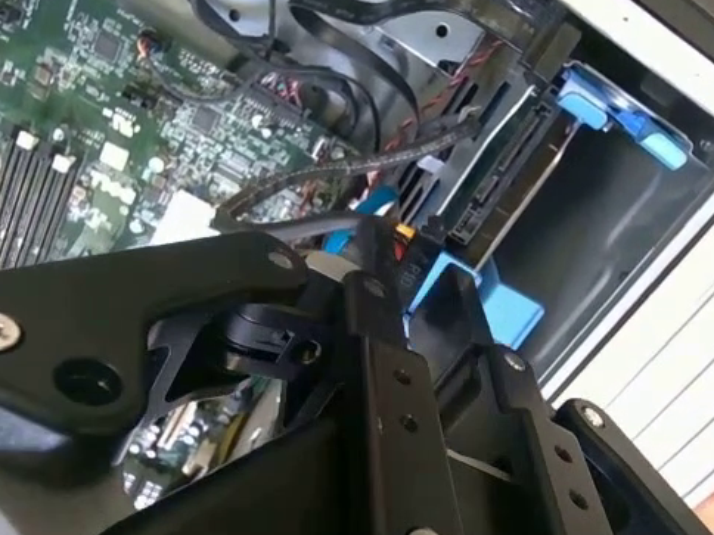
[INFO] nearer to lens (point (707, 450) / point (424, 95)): point (424, 95)
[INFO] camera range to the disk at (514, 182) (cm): 20
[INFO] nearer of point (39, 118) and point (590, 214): point (590, 214)
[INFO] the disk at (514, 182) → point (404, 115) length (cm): 14
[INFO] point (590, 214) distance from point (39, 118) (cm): 29
